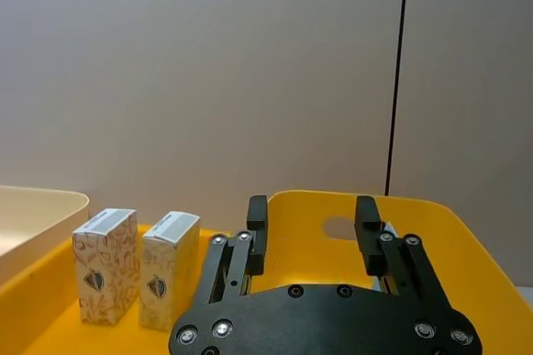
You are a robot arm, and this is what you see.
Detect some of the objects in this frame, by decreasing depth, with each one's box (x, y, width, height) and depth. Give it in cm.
1. small patterned cardboard box: [72, 208, 67, 116], 33.6 cm
2. small patterned cardboard box: [139, 212, 61, 118], 33.2 cm

